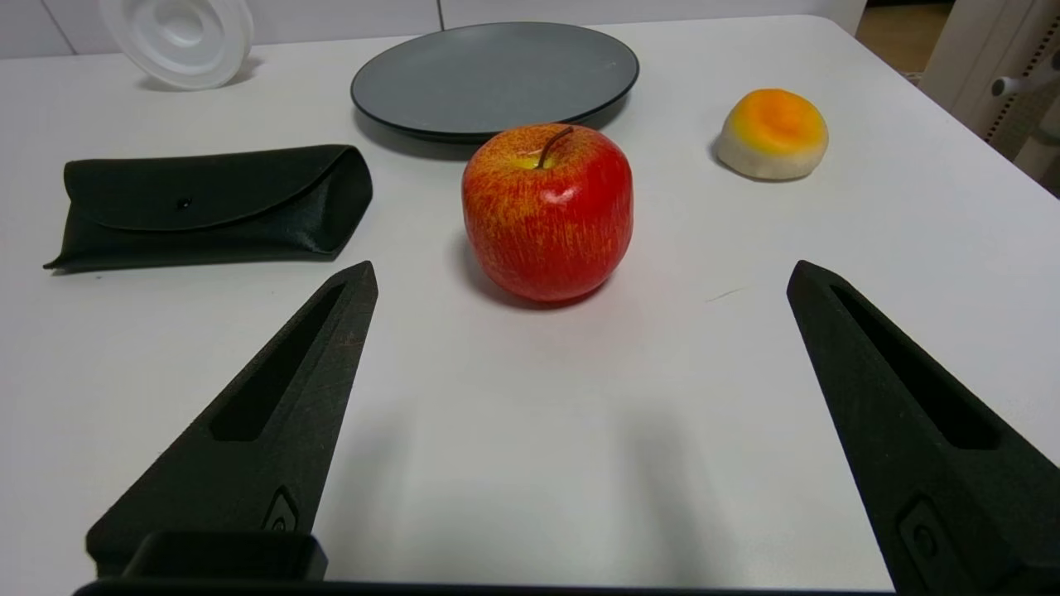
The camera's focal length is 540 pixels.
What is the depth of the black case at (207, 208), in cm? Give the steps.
Physical span ≈ 16.9 cm
Endpoints: (67, 215), (370, 200)
Apparent span = √((370 − 67)² + (215 − 200)²) = 303 px
Distance = focal length × physical span / apparent span = 540 × 16.9 / 303 = 30.1 cm
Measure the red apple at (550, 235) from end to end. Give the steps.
Physical span ≈ 8.3 cm
Endpoints: (541, 124), (556, 303)
Apparent span = √((556 − 541)² + (303 − 124)²) = 180 px
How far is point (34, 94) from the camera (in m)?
0.52
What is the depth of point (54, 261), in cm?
29.8
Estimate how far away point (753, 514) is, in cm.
18.3
